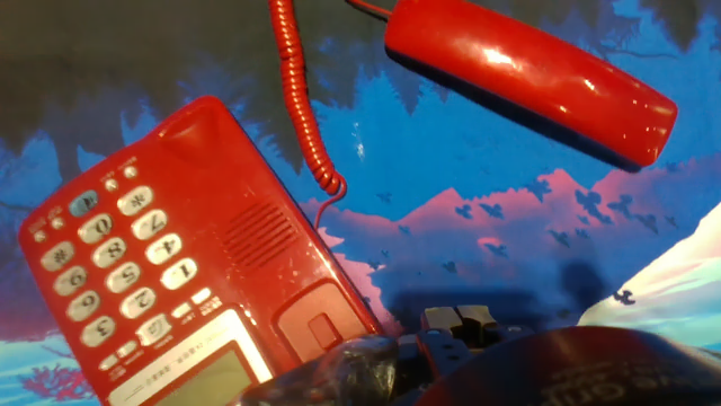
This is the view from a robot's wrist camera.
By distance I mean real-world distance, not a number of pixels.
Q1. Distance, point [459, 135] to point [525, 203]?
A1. 65mm

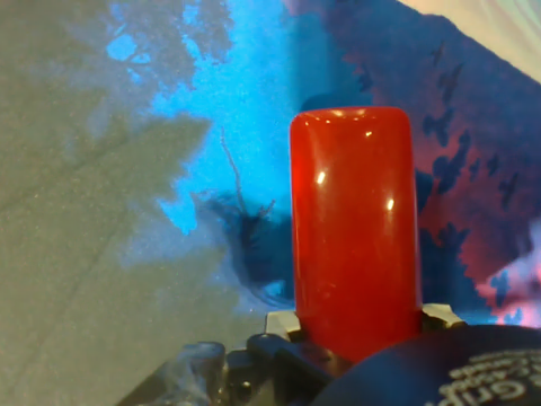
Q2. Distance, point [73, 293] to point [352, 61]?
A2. 189mm

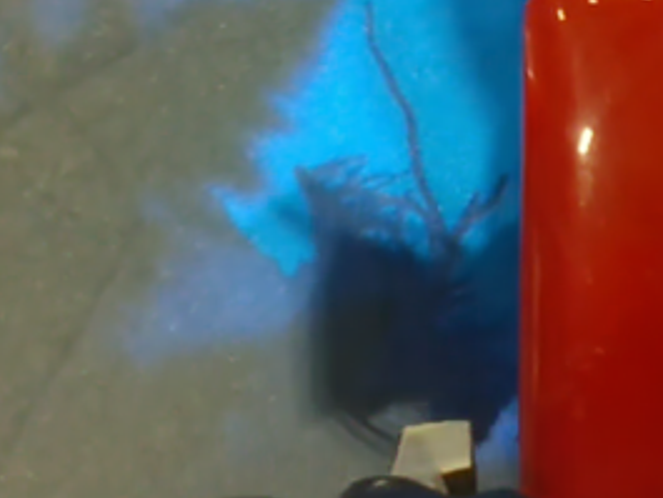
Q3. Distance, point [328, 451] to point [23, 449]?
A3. 65mm

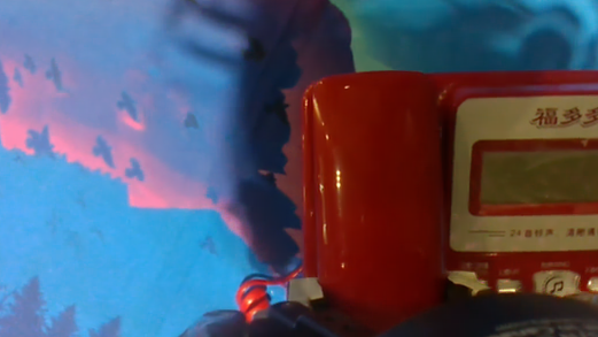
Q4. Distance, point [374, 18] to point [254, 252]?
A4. 141mm

